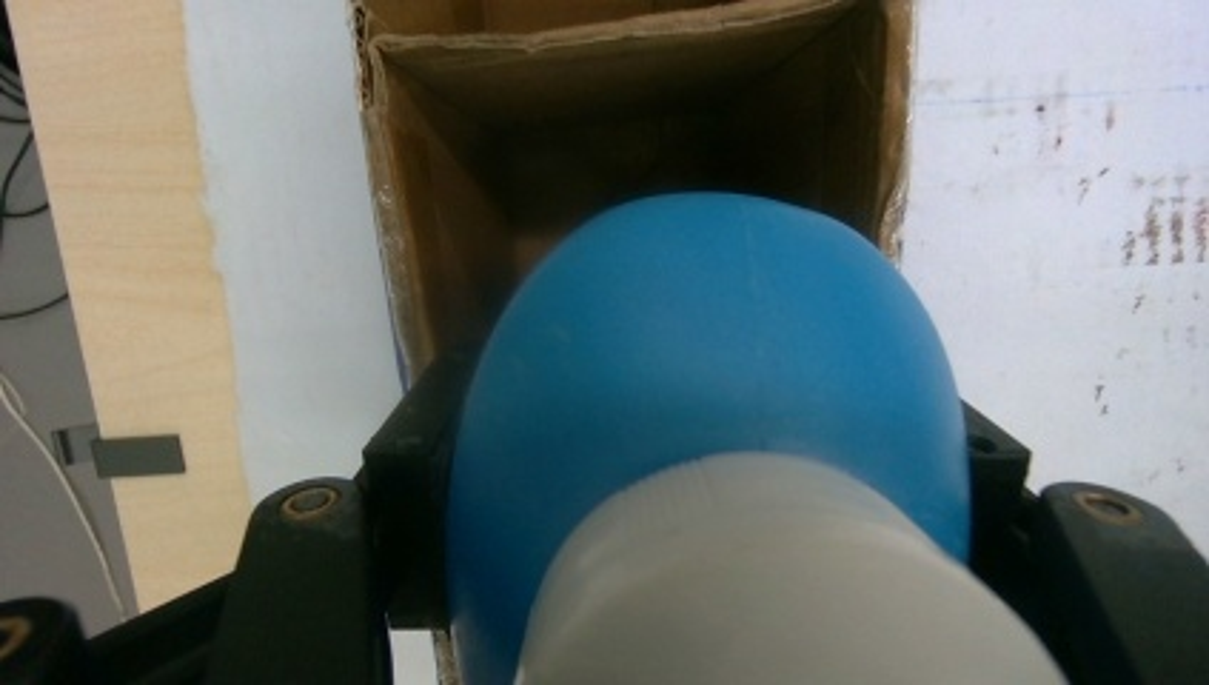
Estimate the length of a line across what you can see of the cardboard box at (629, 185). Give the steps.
Physical size ≈ 10.0 cm
Edges: (372, 185), (899, 185)
Size in pixels = 899 - 372 = 527 px
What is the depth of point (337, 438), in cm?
30.6
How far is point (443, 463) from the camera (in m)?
0.078
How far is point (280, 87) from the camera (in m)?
0.274
